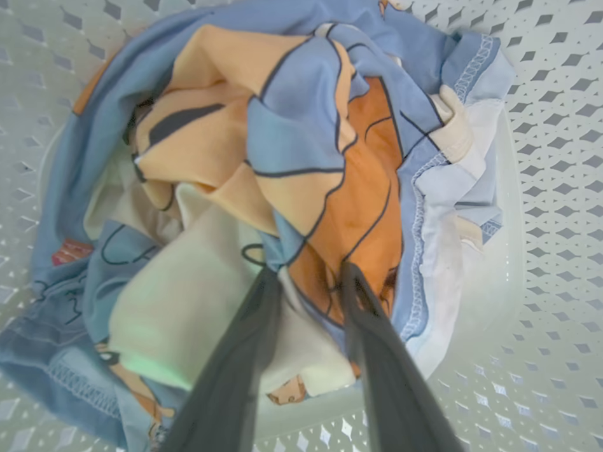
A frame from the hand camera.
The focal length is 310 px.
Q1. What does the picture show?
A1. Two gripper fingers reach toward a crumpled piece of multicoloured fabric in a pale perforated basket.

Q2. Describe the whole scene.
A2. The view looks down into a pale basket with rows of small holes in its sides. A crumpled bundle of blue, orange, peach and pale green fabric with dark lines lies at the bottom. Two blurry grey gripper fingers reach in from the lower edge of the photo.

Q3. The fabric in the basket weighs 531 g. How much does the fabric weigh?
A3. 531 g

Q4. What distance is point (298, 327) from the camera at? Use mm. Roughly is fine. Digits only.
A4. 85

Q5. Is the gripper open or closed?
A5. Mostly closed, with a small gap

